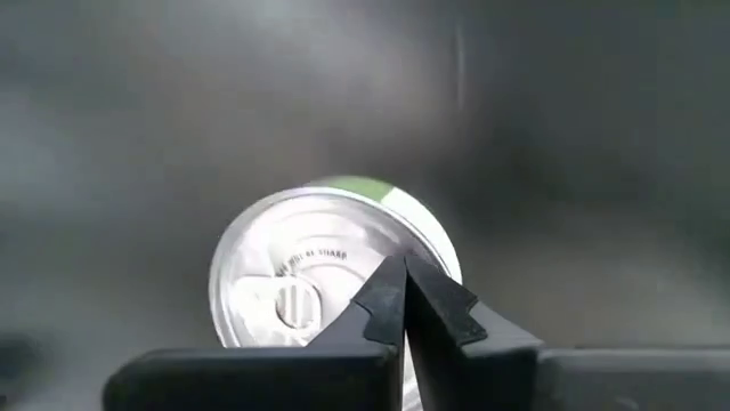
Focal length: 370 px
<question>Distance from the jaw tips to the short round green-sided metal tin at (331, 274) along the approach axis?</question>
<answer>0.7 cm</answer>
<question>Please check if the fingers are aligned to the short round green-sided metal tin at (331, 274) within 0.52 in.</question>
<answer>no</answer>
